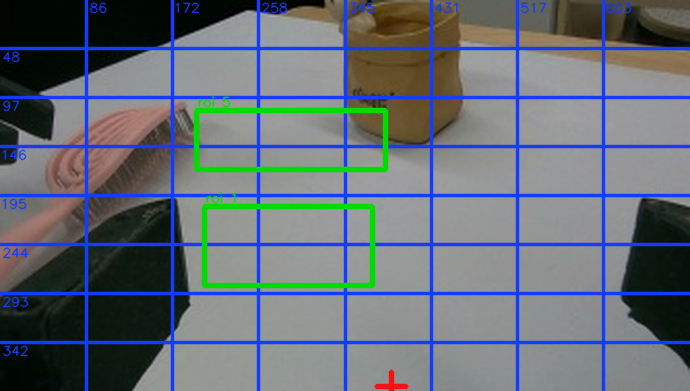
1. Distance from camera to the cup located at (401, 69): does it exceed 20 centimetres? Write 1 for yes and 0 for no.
1
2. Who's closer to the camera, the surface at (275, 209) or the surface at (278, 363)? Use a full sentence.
Of the surface at (275, 209) and the surface at (278, 363), nearest the camera position is the surface at (278, 363).
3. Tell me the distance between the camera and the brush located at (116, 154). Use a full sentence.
Looking through the camera, the brush located at (116, 154) is about 29.9 centimetres away.
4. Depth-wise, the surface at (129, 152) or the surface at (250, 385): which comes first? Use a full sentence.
In the depth comparison of the surface at (129, 152) and the surface at (250, 385), the closer one is the surface at (250, 385).
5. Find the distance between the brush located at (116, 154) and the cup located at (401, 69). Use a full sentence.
Going straight from the brush located at (116, 154) to the cup located at (401, 69) covers 19.3 centimetres.
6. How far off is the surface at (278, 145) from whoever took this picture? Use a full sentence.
The surface at (278, 145) sits 33.8 centimetres from the camera.
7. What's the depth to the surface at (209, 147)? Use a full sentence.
The z-distance from the camera to the surface at (209, 147) is 35.6 centimetres.
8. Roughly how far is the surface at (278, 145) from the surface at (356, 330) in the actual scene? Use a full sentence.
A string stretched from the surface at (278, 145) to the surface at (356, 330) would measure 18.0 centimetres.
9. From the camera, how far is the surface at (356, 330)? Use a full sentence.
In this image, the depth of the surface at (356, 330) is roughly 19.6 centimetres.
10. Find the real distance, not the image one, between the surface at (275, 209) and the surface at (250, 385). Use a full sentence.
The distance of the surface at (275, 209) from the surface at (250, 385) is about 11.4 centimetres.
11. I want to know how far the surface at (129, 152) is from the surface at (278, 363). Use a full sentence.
The surface at (129, 152) and the surface at (278, 363) sit about 19.0 centimetres from each other.
